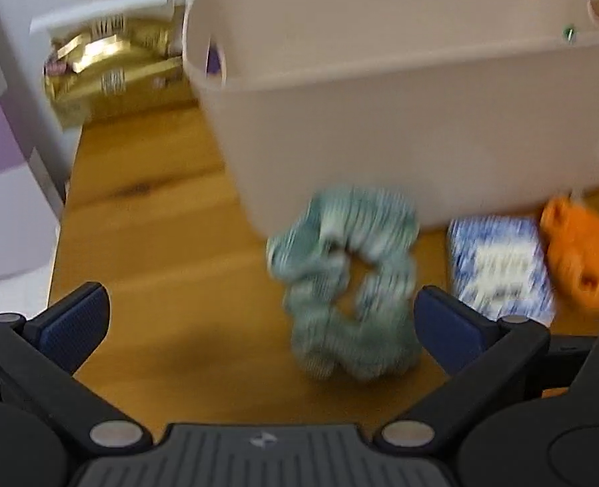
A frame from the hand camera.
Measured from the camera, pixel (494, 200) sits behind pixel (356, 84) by 6.9 centimeters.
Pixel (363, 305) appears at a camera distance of 23.3 centimeters.
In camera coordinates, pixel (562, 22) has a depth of 35.0 centimeters.
